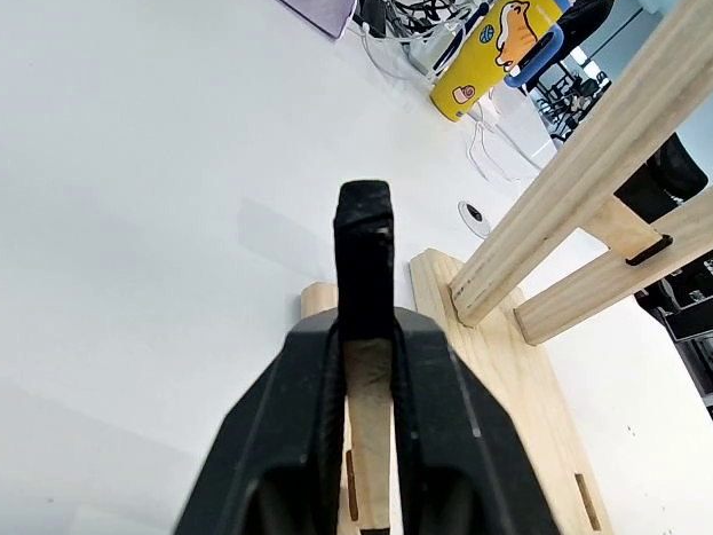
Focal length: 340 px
I'd like the distance from the camera to the black cap located at column 365, row 240. (in cm) Answer in JSON.
Answer:
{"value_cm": 7.1}
Would the spot at pixel column 108, row 12 be more than 42 centimetres from the camera in this shot? Answer in JSON.
Answer:
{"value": false}
What's the depth to the spot at pixel column 650, row 453? (in cm) Answer in JSON.
Answer:
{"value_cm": 37.7}
Find the distance between the spot at pixel column 141, row 363 and the camera. (in cm) Answer in JSON.
Answer:
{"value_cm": 14.4}
